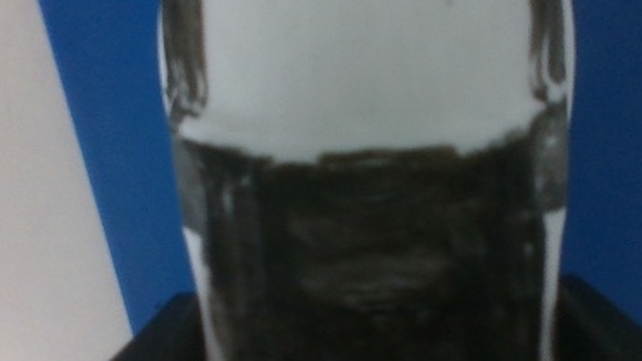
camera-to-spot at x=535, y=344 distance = 0.084 meters
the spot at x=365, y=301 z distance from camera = 0.079 meters
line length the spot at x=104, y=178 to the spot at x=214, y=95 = 0.050 meters
